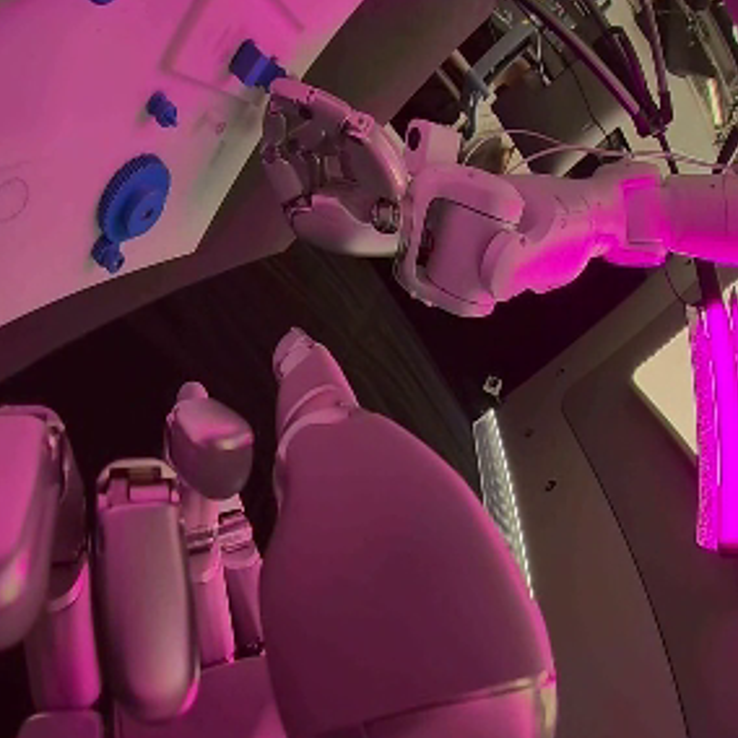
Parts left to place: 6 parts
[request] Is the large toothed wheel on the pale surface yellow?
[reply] No, the large toothed wheel is blue.
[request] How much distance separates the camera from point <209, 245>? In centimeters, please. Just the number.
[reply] 42.2
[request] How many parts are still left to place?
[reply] 6 parts
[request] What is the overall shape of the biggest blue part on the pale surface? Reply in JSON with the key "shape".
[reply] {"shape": "round"}
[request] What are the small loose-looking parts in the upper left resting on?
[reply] They are on a flat, pale surface that looks pink under the lighting.
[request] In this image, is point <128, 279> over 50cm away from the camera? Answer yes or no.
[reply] No
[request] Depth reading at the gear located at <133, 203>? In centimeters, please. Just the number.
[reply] 19.9
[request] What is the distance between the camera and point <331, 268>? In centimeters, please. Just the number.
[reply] 217.6
